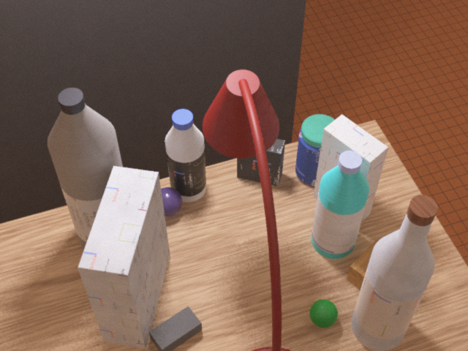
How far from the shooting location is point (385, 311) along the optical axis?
34.96 inches

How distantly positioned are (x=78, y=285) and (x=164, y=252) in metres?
0.14

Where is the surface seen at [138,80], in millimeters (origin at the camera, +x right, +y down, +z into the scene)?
(-196, -196, 1440)

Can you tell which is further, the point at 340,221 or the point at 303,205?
the point at 303,205

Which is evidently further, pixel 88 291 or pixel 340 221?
pixel 340 221

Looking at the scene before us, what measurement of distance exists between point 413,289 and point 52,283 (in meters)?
0.53

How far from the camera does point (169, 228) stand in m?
1.10

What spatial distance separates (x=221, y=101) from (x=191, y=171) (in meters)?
0.24

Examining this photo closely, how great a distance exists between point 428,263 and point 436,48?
63.79 inches

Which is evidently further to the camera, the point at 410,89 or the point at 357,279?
the point at 410,89

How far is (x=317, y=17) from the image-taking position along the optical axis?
239.0cm

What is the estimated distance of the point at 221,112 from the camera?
860 mm

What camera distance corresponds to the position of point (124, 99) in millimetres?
1470

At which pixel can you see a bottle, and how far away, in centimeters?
(395, 279), 82.8 centimeters

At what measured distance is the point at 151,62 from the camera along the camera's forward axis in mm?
1415

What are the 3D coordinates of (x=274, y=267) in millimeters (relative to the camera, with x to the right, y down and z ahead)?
(43, 97, 745)

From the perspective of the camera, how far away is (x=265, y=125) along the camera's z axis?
34.41 inches

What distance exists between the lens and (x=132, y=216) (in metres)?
0.86
